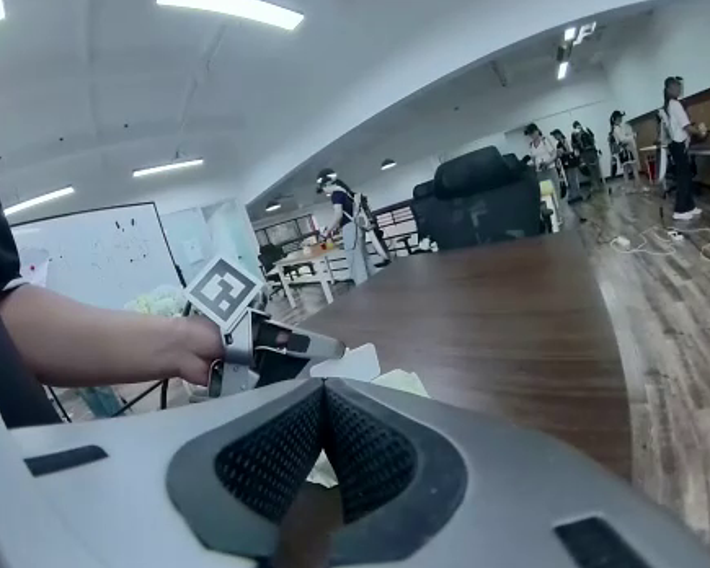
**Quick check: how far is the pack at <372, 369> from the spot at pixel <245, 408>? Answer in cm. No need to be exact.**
26 cm

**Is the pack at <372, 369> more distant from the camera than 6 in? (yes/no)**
yes

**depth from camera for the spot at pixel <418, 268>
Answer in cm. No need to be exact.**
100 cm

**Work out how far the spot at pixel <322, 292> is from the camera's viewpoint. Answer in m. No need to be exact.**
4.02 m

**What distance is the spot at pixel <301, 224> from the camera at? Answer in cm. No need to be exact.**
576 cm

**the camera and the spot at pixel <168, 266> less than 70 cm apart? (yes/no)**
no

